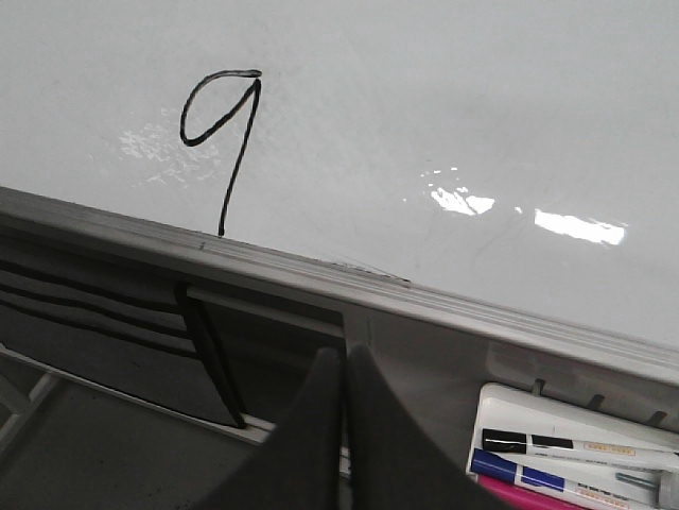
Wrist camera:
From the lens, the surface at column 446, row 170 is about 28 cm away.
Looking through the camera, the surface at column 139, row 224 is about 34 cm away.
The surface at column 150, row 420 is farther from the camera than the surface at column 173, row 253 by 81 cm.
The distance from the camera to the surface at column 429, row 290 is 29 cm.
Of the two, the surface at column 658, row 197 and the surface at column 172, row 186, the farther is the surface at column 172, row 186.
Taking depth into account, the surface at column 173, row 253 and the surface at column 429, row 290 are 16 cm apart.
